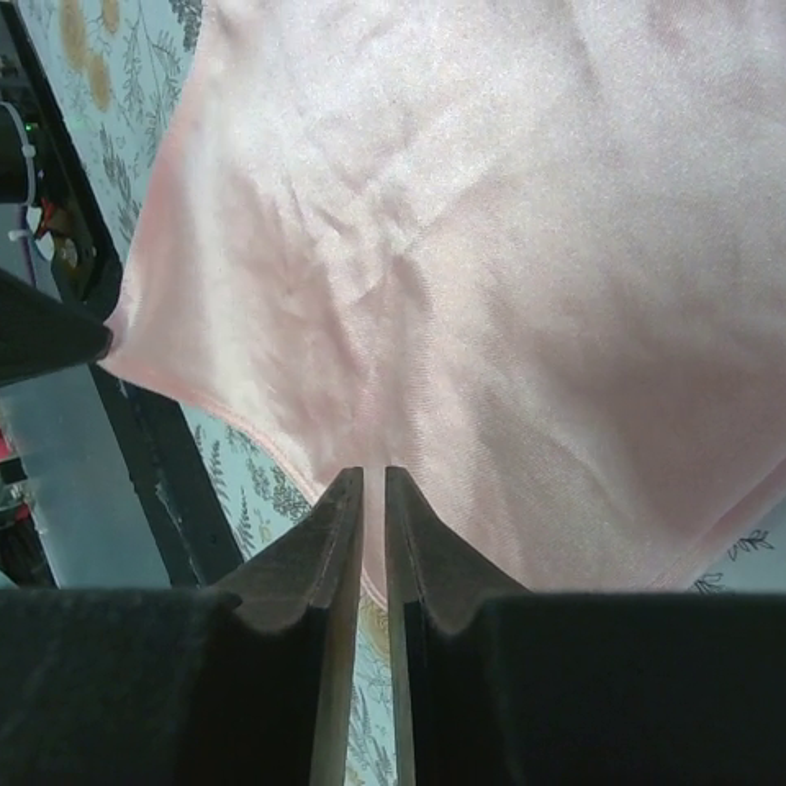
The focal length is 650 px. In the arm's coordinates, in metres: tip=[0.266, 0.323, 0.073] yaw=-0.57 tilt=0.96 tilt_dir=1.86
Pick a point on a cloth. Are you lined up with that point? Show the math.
Cloth: pixel (551, 257)
Going straight down, the gripper lands at: (517, 427)
Gap right in the picture ≈ 0.008 m
Gap up in the picture ≈ 0.048 m
Picture right, in the arm's axes = (cos(yaw), sin(yaw)) = (cos(-0.57), sin(-0.57)) = (0.842, -0.540)
Picture up, in the arm's axes = (-sin(yaw), cos(yaw)) = (0.540, 0.842)
Move = gap right · picture right + gap up · picture up = 0.008 · (0.842, -0.540) + 0.048 · (0.540, 0.842) = (0.033, 0.036) m
New position = tip + move = (0.266, 0.323) + (0.033, 0.036) = (0.299, 0.359) m
Length of the move = √(0.033² + 0.036²) = 0.049 m
Lined up (within 0.02 m)? 0.049 ≥ 0.02, so no
